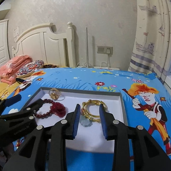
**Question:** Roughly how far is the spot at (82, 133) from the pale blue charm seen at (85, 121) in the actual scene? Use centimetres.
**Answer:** 3.1

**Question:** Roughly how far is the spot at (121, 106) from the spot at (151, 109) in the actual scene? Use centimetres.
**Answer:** 12.1

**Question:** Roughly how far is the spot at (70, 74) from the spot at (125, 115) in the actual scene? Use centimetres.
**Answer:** 34.3

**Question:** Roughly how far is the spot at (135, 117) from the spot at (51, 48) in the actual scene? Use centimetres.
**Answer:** 110.9

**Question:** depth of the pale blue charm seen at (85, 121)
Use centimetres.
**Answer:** 17.6

